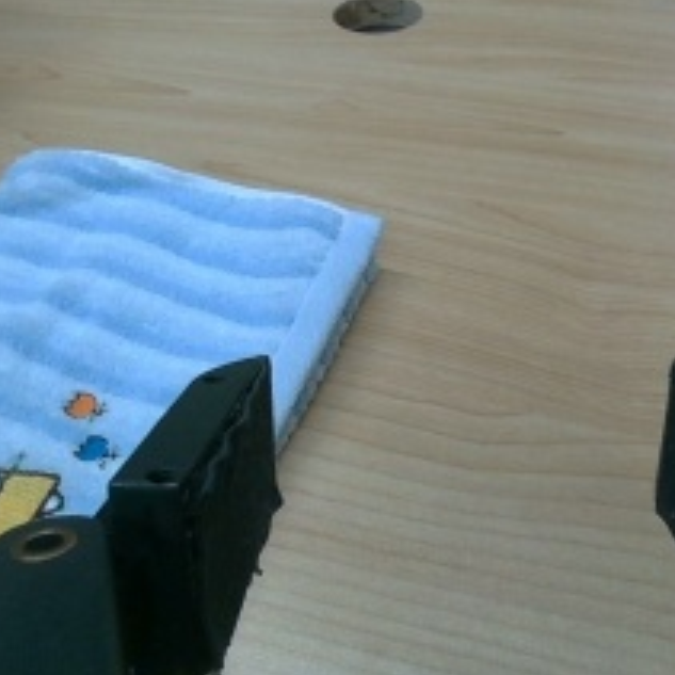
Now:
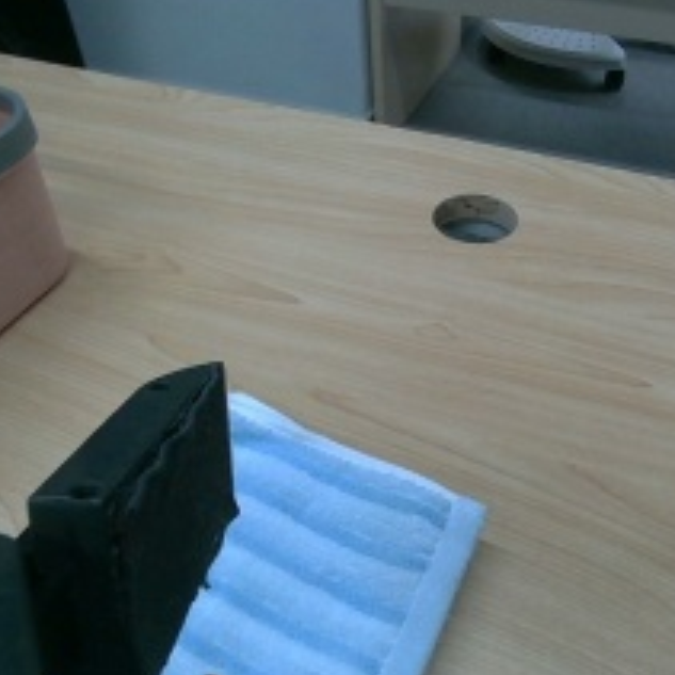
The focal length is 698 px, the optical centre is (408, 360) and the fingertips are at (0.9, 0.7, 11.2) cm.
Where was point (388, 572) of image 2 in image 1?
[276, 284]
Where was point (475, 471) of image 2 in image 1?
[374, 206]
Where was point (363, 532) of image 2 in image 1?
[250, 256]
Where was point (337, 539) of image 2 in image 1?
[223, 266]
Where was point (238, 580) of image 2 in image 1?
[112, 306]
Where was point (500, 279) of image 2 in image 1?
[404, 60]
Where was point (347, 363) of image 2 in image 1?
[239, 137]
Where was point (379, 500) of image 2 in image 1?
[266, 226]
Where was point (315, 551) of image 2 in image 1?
[199, 280]
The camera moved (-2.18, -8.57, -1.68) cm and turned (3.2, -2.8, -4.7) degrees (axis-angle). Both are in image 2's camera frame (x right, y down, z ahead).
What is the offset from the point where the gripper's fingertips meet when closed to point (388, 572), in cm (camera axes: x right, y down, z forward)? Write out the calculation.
Match in image 1: (276, 284)
Lens distortion: small
With the camera's turn undone = (276, 284) rotated by (-3.2, 2.8, 4.7) degrees = (317, 315)
Parallax in y = 315 − 572 = -257 px
Pixels from centre = 315 − 360 = -45 px
Depth = (focal length × move down − pixels from centre × move ahead) / parallax = (698 × (-8.57) − (-45) × (-1.68)) / (-257) = (-5981.86 − 75.6) / (-257) = -6057.46 / (-257) = 23.6 cm
Right of the camera = (x − centre x) × depth / focal length = (388 − 408) × 23.6 / 698 = -0.7 cm
Down from the camera = (y − centre y) × depth / focal length = (572 − 360) × 23.6 / 698 = 7.2 cm
From the fingertips = (right, down, depth) − fingertips = (-0.7, 7.2, 23.6) − (0.9, 0.7, 11.2) = (-1.6, 6.5, 12.4) cm
Would the fingertips close on that exact spot? no
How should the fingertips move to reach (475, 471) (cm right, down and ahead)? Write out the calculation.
Match in image 1: (374, 206)
Lens distortion: small
With the camera's turn undone = (374, 206) rotated by (-3.2, 2.8, 4.7) degrees = (419, 246)
Parallax in y = 246 − 471 = -225 px
Pixels from centre = 246 − 360 = -114 px
Depth = (focal length × move down − pixels from centre × move ahead) / parallax = (698 × (-8.57) − (-114) × (-1.68)) / (-225) = (-5981.86 − 191.52) / (-225) = -6173.38 / (-225) = 27.4 cm
Right of the camera = (x − centre x) × depth / focal length = (475 − 408) × 27.4 / 698 = 2.6 cm
Down from the camera = (y − centre y) × depth / focal length = (471 − 360) × 27.4 / 698 = 4.4 cm
From the fingertips = (right, down, depth) − fingertips = (2.6, 4.4, 27.4) − (0.9, 0.7, 11.2) = (1.7, 3.7, 16.2) cm
Would the fingertips close on that exact spot? no
